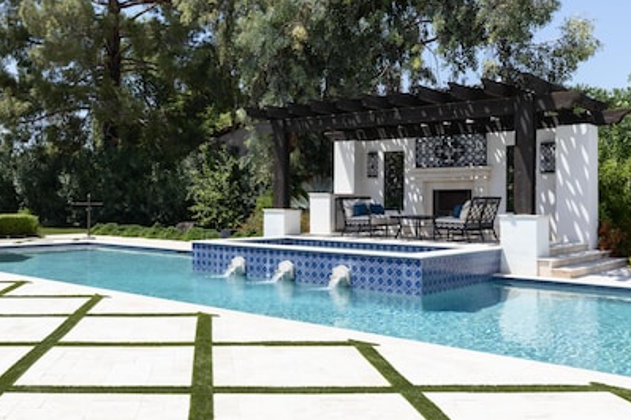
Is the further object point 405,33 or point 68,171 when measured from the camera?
point 68,171

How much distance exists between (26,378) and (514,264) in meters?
8.53

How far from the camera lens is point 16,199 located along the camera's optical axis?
22999mm

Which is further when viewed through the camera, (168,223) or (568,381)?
(168,223)

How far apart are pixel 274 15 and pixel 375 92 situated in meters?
3.54

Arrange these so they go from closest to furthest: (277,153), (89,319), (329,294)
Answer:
(89,319), (329,294), (277,153)

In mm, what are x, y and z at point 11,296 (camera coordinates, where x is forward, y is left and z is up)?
(7810, 3845, -1100)

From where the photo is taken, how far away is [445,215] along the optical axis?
1563cm

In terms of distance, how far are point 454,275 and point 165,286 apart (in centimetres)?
454

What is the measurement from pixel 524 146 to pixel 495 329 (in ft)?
15.5

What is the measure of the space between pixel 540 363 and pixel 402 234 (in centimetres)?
965

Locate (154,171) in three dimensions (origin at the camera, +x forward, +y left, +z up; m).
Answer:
(21.21, 5.48, 1.31)

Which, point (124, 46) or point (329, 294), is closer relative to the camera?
point (329, 294)

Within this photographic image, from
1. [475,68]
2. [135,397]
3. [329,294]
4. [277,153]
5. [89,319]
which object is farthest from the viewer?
[475,68]

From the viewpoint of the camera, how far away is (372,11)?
56.9 ft

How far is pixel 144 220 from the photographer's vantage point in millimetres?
21441

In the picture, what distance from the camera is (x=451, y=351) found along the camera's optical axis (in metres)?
5.41

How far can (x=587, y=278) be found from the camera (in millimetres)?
10335

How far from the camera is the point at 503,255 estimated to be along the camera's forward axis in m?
11.1

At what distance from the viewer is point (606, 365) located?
19.1 ft

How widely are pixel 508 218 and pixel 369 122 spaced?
3.77 m

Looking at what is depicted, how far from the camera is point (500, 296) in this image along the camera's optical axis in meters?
9.73

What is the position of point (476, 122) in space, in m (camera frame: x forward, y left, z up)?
(14.66, -3.57, 1.98)
